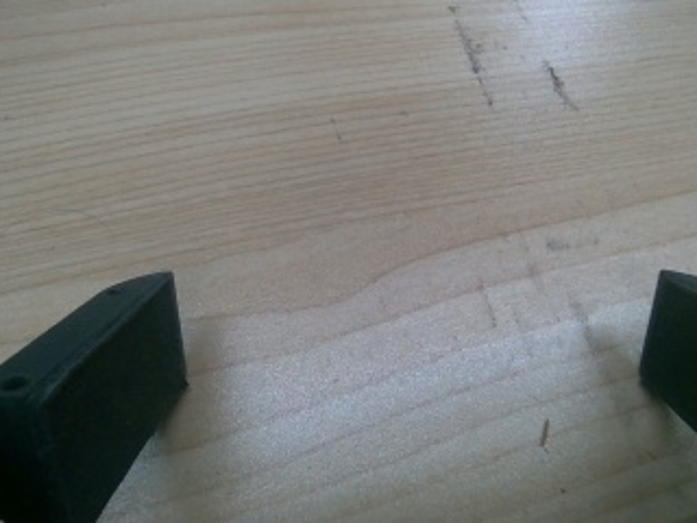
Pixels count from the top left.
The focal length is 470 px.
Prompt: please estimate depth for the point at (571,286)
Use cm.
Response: Roughly 10.5 centimeters

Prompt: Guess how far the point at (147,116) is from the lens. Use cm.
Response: Roughly 13.1 centimeters

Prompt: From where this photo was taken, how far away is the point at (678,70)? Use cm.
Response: Roughly 13.3 centimeters

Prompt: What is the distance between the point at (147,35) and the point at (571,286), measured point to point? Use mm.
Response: Roughly 141 millimeters

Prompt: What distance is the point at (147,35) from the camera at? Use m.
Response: Roughly 0.145 meters

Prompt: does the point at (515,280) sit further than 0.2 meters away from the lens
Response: No

